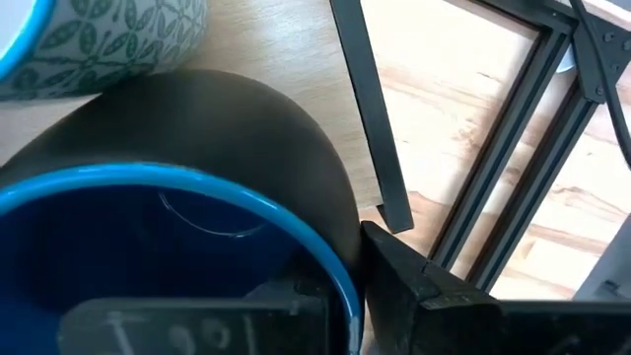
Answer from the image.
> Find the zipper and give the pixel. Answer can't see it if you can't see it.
can't see it
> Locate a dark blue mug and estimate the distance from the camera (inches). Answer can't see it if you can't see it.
(148, 266), 5.1 inches
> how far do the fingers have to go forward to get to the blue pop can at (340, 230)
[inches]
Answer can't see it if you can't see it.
can't see it
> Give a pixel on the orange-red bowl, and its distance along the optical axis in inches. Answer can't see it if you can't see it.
can't see it
